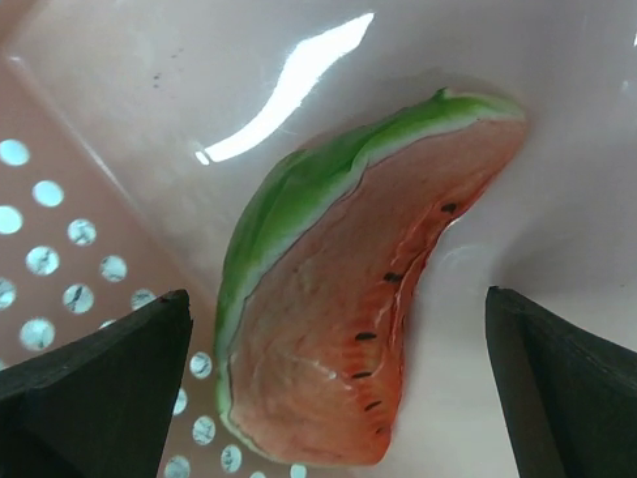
[request] What's the z-distance of the surface at (266, 346) from the camera? Measure in m. Return JSON.
[reply] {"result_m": 0.142}
[request] How far is the surface at (418, 221) from me, looking through this camera? Measure in m. Return JSON.
[reply] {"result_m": 0.126}
[request] Need depth of the surface at (357, 365) from the camera. Measure in m. Return JSON.
[reply] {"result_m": 0.155}
[request] Between the surface at (68, 86) and the surface at (616, 412), which is nearer the lens? Return JSON.
[reply] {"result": "surface at (616, 412)"}
[request] How far are the surface at (192, 242) and the surface at (616, 412) from each other? Measure in m. Return JSON.
[reply] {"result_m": 0.140}
